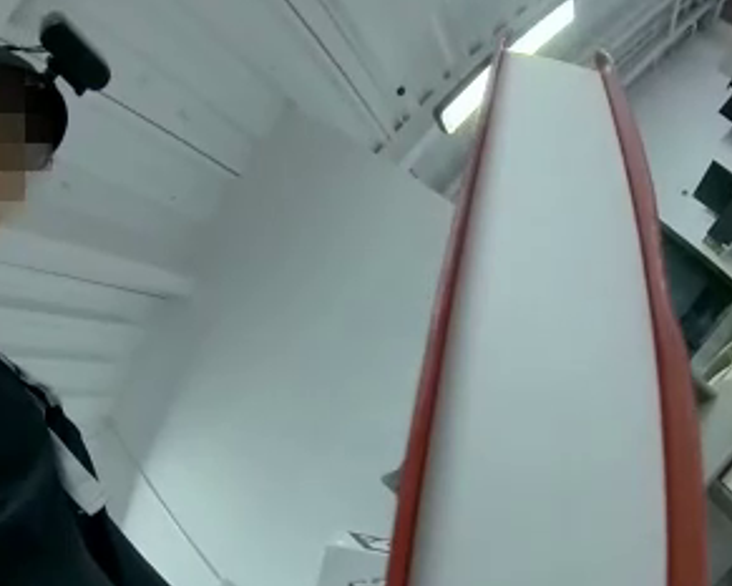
The camera's distance to the spot at 172,554 comes out to 6 feet.
The spot at 308,157 has a depth from the camera of 6 feet.
The estimated depth of the spot at 237,466 from the camera is 5 feet.
The straight-line distance between the spot at 172,554 and the spot at 335,403 is 5 feet.
Of the spot at 391,227 and the spot at 718,106, the camera is farther from the spot at 718,106.
Straight-line distance, the spot at 391,227 to the spot at 718,106: 15 feet.
